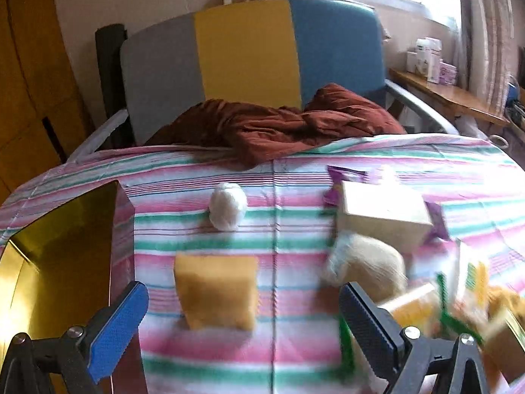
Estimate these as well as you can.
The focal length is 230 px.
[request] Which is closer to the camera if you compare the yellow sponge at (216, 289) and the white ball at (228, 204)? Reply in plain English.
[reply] The yellow sponge is nearer.
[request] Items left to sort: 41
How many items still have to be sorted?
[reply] 41 items
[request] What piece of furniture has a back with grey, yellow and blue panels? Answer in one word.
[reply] Chair
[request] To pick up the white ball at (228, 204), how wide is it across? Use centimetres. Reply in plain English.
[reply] My estimate is 4.4cm.
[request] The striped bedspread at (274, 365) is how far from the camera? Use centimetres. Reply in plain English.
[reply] It's roughly 15.4cm from the lens.
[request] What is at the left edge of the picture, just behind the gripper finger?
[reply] An open box with a shiny gold inside
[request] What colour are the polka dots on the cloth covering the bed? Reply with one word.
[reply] Striped
